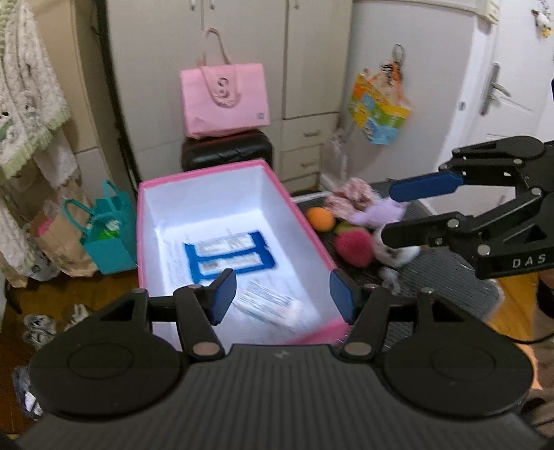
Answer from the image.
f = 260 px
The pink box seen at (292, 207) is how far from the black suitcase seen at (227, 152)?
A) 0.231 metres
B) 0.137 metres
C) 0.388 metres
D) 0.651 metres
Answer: D) 0.651 metres
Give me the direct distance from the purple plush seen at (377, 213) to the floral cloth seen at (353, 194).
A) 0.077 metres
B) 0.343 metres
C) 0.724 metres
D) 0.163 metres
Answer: A) 0.077 metres
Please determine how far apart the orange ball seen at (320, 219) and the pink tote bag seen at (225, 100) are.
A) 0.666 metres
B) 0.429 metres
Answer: A) 0.666 metres
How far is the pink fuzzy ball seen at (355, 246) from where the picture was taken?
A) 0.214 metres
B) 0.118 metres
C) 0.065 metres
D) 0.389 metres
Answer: D) 0.389 metres
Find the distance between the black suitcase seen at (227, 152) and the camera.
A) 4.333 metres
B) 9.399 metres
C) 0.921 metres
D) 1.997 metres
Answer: C) 0.921 metres
